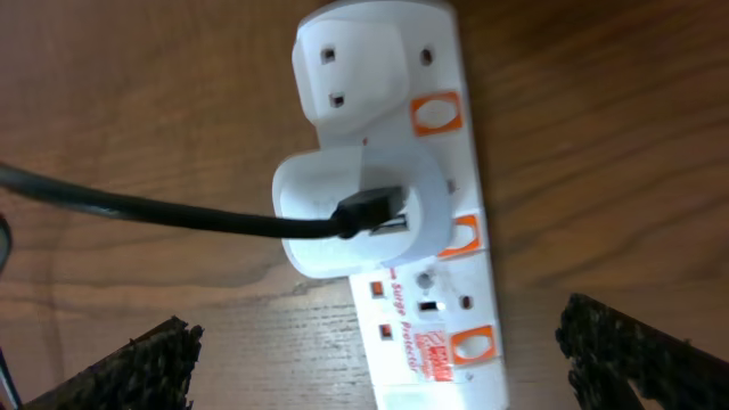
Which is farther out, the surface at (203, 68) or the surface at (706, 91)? That would be the surface at (203, 68).
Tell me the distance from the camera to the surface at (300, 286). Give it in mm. Maybe 211 mm.
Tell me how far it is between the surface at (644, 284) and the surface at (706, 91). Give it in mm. That's roughly 89 mm.
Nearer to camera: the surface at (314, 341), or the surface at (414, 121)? The surface at (414, 121) is the nearer one.
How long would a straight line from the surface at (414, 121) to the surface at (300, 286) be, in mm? 115 mm
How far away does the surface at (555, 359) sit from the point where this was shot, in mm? It's 191 mm away.
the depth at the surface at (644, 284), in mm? Maybe 176 mm.
